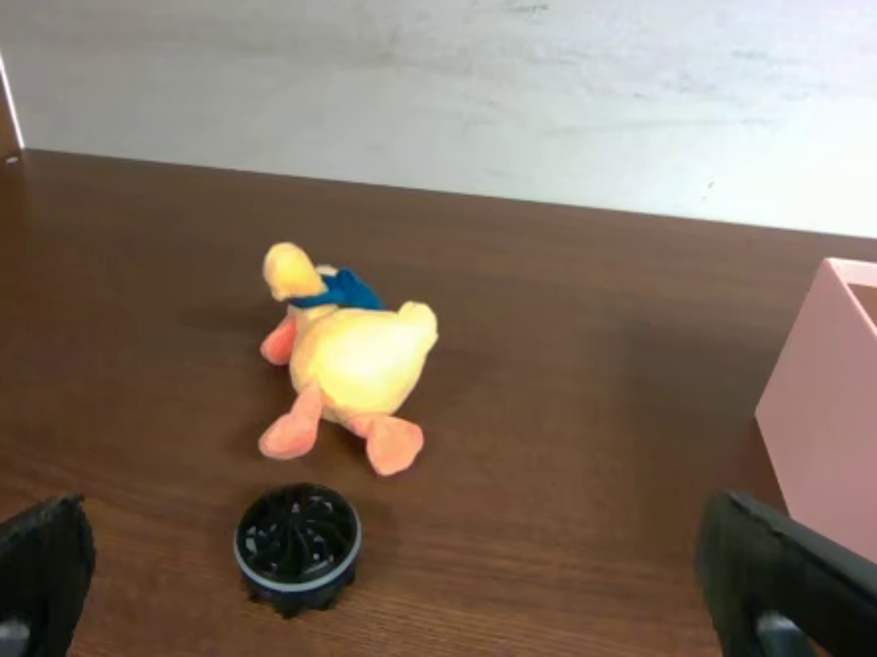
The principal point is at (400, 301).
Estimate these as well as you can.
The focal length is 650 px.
Vector, fingertips to the small black round toy, camera axes x right, y down, z forward, millimetres.
Answer:
(-40, 62, 164)
where's the yellow plush duck relative to the fingertips? xyz in millimetres, axes x right, y down, z forward
Answer:
(-24, -11, 228)
